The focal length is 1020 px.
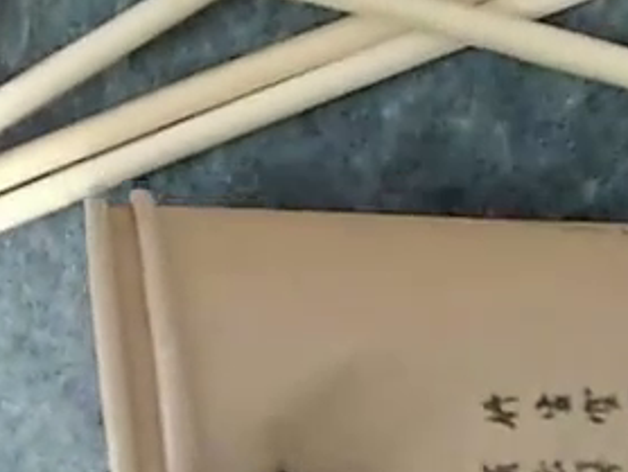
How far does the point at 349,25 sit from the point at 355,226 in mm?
39

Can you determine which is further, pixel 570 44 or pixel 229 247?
pixel 570 44

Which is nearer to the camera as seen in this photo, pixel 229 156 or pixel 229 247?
pixel 229 247

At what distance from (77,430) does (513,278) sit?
8.7cm

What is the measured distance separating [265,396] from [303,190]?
0.058 m

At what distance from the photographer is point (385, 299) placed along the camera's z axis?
130 mm

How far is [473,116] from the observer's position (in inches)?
6.74

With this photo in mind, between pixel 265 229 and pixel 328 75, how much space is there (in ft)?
0.126

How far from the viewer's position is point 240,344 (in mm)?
122

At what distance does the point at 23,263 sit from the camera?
17.2cm

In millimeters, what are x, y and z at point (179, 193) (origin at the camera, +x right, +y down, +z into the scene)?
(-23, -7, 171)

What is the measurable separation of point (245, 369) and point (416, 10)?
0.218ft

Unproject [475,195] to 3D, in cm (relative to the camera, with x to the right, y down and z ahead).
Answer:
(2.7, -0.7, 17.5)

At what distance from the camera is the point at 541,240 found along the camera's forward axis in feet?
0.474

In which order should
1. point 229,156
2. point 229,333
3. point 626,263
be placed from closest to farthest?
point 229,333 < point 626,263 < point 229,156

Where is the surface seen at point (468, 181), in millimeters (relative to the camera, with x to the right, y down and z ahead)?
(25, -9, 174)

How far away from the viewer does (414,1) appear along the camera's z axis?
0.521 ft

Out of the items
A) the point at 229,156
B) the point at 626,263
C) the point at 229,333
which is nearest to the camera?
the point at 229,333

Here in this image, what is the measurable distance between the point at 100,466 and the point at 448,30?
9.7cm

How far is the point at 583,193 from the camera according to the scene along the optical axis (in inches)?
6.93

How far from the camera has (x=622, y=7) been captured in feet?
0.554

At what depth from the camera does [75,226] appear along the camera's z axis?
0.171 m
